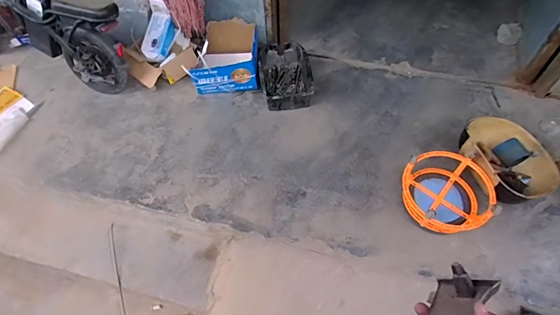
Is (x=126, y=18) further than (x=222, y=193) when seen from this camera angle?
Yes

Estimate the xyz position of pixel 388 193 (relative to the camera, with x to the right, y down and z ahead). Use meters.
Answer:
(0.452, 0.148, 1.414)

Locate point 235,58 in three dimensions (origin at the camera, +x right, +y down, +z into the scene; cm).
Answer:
(-21.7, -47.7, 164.6)

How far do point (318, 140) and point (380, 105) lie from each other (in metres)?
0.349

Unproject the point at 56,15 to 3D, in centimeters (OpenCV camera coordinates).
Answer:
(-95.3, -60.8, 145.3)

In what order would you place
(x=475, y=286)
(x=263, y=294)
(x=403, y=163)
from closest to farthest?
1. (x=475, y=286)
2. (x=263, y=294)
3. (x=403, y=163)

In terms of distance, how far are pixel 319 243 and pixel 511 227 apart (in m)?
0.735

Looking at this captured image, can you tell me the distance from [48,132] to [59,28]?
18.33 inches

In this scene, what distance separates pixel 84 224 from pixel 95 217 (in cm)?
5.7

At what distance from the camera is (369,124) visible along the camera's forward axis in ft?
5.233

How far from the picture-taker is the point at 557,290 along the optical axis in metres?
1.195

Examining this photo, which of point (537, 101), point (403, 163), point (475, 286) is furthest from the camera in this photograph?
point (537, 101)

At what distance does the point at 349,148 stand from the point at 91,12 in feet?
3.992

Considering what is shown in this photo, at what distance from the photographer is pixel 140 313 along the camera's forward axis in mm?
1370

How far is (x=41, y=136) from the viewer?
1.515m

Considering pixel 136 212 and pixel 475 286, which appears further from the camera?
pixel 136 212

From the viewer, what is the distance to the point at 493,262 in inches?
48.61

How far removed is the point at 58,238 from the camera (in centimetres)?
146.3

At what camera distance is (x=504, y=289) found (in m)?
1.228

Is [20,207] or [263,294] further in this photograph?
[20,207]

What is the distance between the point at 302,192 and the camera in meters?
1.449

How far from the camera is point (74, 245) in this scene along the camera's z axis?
146.3 cm

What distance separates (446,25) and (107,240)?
6.631 feet
